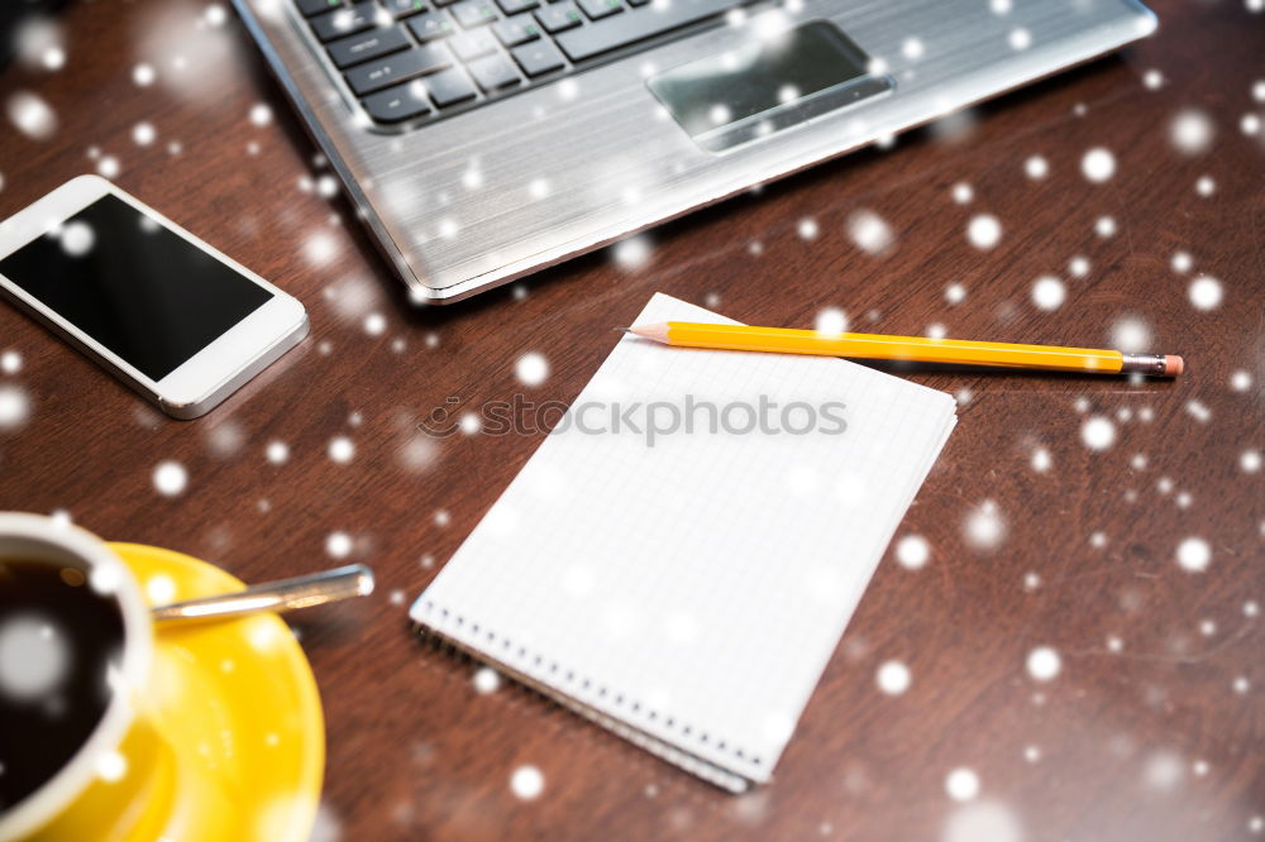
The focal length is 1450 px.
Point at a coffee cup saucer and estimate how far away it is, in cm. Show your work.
Pixel: (229, 714)
Endpoints: (178, 553), (265, 838)
Apparent size = √((265 - 178)² + (838 - 553)²) = 298 px
Real size ≈ 8.2 cm
Distance from the camera = focal length × real size / apparent size = 1450 × 8.2 / 298 = 39.9 cm
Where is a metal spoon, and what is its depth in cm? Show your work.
Pixel: (273, 594)
Endpoints: (154, 617), (372, 579)
Apparent size = √((372 - 154)² + (617 - 579)²) = 221 px
Real size ≈ 6.3 cm
Distance from the camera = focal length × real size / apparent size = 1450 × 6.3 / 221 = 41.3 cm
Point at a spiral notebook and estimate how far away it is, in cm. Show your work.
Pixel: (692, 541)
Endpoints: (510, 674), (908, 382)
Apparent size = √((908 - 510)² + (674 - 382)²) = 494 px
Real size ≈ 15.3 cm
Distance from the camera = focal length × real size / apparent size = 1450 × 15.3 / 494 = 44.9 cm
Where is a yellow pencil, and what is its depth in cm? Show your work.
Pixel: (907, 348)
Endpoints: (626, 329), (1180, 367)
Apparent size = √((1180 - 626)² + (367 - 329)²) = 555 px
Real size ≈ 18.8 cm
Distance from the camera = focal length × real size / apparent size = 1450 × 18.8 / 555 = 49.1 cm
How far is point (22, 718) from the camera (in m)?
0.365
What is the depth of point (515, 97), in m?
0.549
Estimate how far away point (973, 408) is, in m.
0.486
